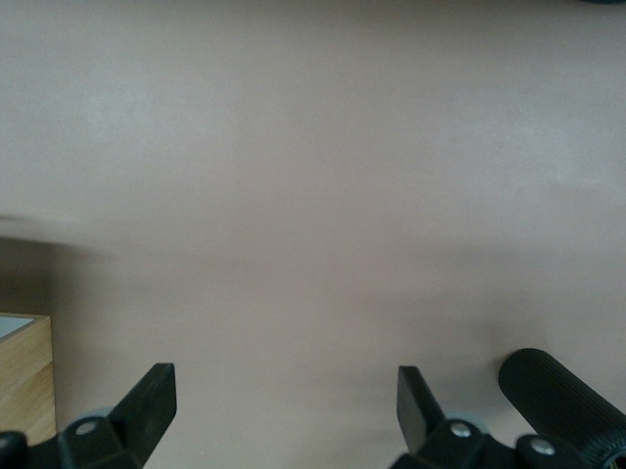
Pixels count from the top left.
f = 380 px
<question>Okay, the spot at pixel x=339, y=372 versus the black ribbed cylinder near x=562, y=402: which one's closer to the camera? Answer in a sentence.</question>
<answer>Measured from the camera, the closer of the spot at pixel x=339, y=372 and the black ribbed cylinder near x=562, y=402 is the black ribbed cylinder near x=562, y=402.</answer>
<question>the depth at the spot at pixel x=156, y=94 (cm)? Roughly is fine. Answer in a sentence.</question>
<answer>The spot at pixel x=156, y=94 appears at a camera distance of 52cm.</answer>
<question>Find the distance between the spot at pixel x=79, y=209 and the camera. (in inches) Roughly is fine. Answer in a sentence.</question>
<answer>From where the picture was taken, the spot at pixel x=79, y=209 is about 22in away.</answer>
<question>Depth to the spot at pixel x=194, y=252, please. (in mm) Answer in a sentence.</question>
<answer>From the lens, the spot at pixel x=194, y=252 is about 560mm away.</answer>
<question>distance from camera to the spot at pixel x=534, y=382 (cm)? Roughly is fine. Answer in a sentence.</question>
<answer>The range from the camera to the spot at pixel x=534, y=382 is 53cm.</answer>
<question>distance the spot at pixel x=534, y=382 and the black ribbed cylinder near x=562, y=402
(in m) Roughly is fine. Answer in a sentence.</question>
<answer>The vector from the spot at pixel x=534, y=382 to the black ribbed cylinder near x=562, y=402 has a length of 0.05m.</answer>
